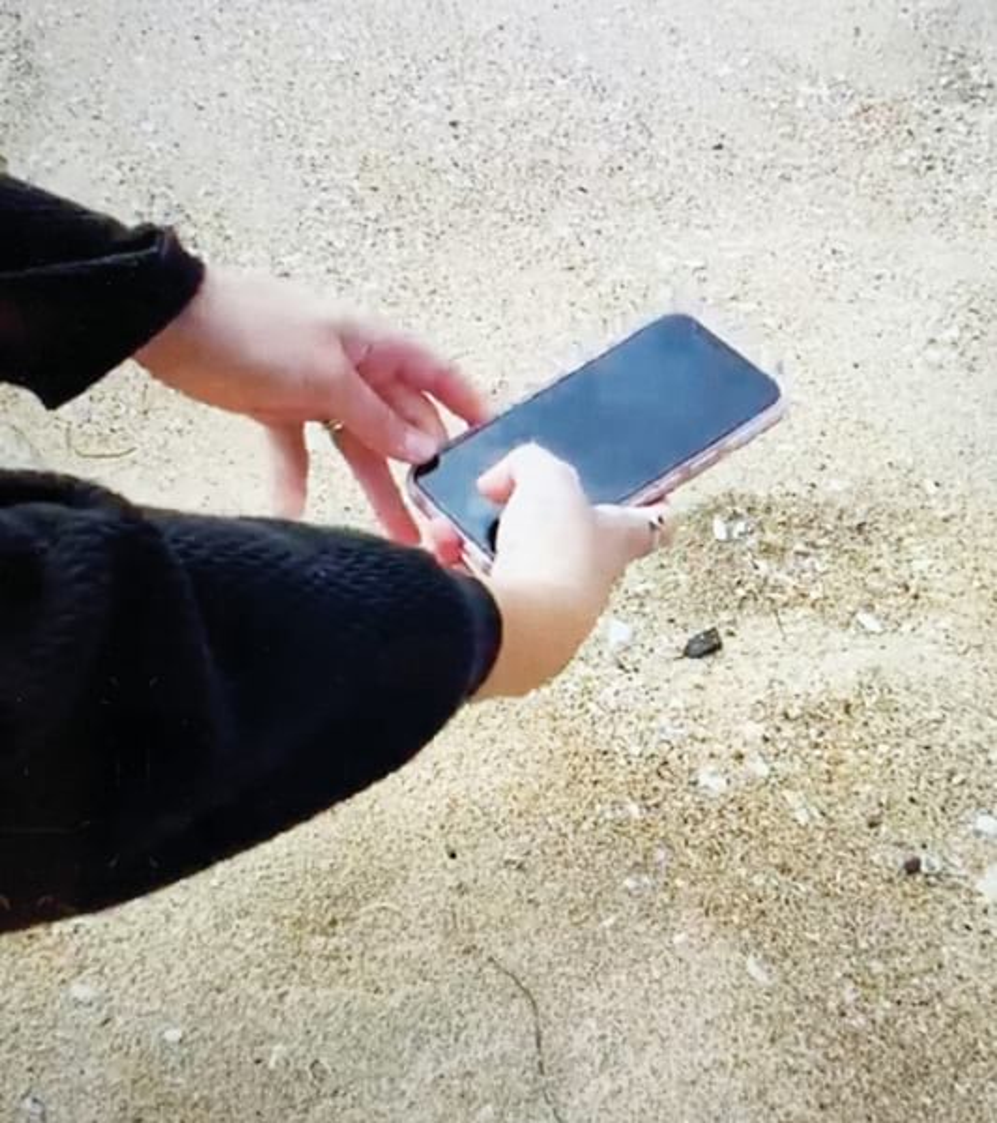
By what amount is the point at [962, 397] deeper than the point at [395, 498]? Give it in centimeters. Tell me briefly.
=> The point at [962, 397] is farther by 20.2 cm.
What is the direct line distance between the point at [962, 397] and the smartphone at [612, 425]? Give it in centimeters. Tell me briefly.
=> About 26.5 cm, straight-line.
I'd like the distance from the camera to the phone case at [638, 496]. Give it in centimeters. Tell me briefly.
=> 108.1 cm from the camera.
